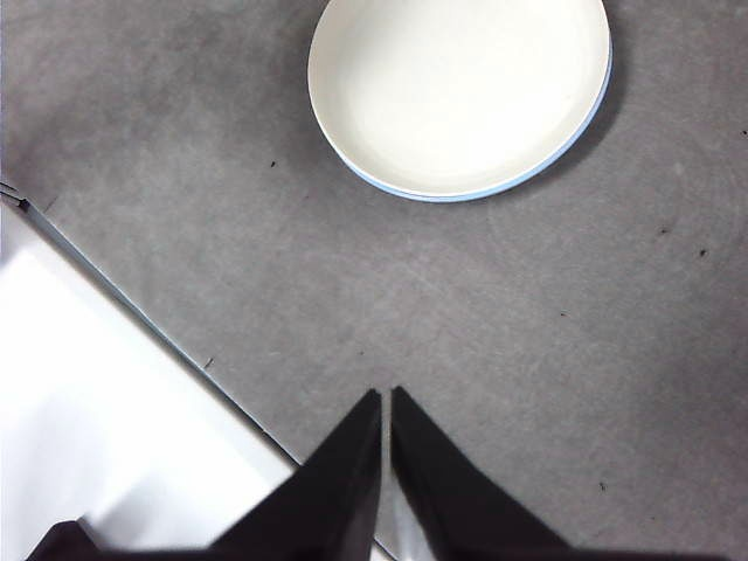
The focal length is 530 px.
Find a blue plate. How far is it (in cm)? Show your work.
Position in the image: (501, 186)
Opposite edges: (310, 101), (602, 101)
Size in pixels = 602 − 310 = 292 px
Actual size ≈ 19.6 cm
Distance = focal length × actual size / size in pixels = 530 × 19.6 / 292 = 35.6 cm
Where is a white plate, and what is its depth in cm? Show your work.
Position in the image: (457, 89)
Opposite edges: (311, 101), (601, 101)
Size in pixels = 601 − 311 = 290 px
Actual size ≈ 19.5 cm
Distance = focal length × actual size / size in pixels = 530 × 19.5 / 290 = 35.6 cm
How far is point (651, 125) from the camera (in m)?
0.338
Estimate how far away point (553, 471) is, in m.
0.302
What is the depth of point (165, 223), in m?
0.419
